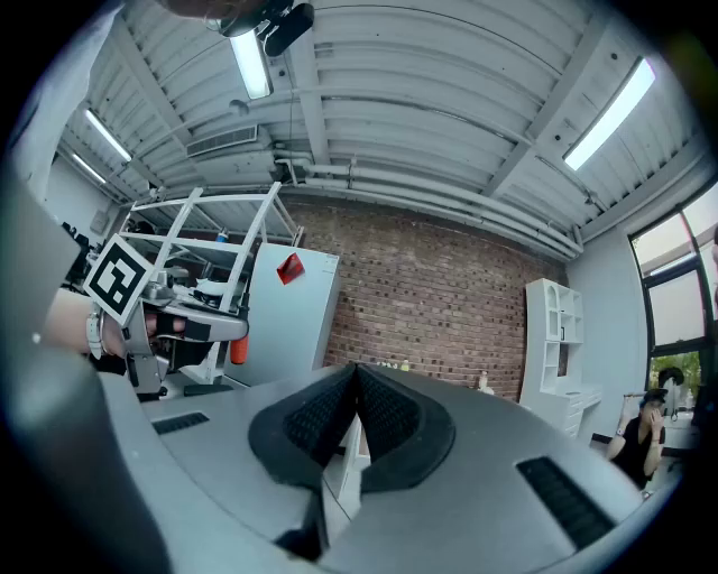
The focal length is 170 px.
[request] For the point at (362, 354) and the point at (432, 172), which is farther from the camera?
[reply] the point at (432, 172)
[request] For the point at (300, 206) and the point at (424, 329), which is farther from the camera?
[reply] the point at (300, 206)
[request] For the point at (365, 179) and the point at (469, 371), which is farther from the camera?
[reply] the point at (365, 179)
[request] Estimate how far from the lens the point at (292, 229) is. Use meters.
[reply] 1.49 m
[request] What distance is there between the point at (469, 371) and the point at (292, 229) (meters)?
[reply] 2.16 m
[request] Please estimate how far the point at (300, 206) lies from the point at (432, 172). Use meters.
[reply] 1.56 m
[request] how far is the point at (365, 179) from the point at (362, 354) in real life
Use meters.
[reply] 1.71 m
